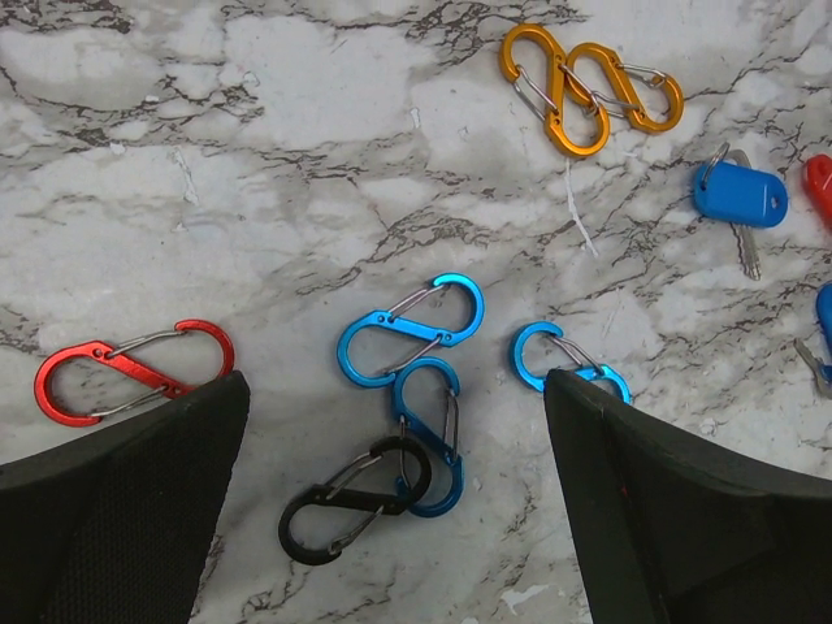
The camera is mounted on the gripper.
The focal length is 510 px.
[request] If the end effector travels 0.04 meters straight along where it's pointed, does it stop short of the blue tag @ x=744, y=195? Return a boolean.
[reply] True
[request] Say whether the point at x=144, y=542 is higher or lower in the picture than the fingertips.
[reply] Lower.
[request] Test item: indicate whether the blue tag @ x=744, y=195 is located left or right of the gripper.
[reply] Right.
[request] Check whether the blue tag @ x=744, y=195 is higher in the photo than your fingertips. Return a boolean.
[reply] True.
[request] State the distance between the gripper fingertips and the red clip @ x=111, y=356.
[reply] Around 3.1 inches.
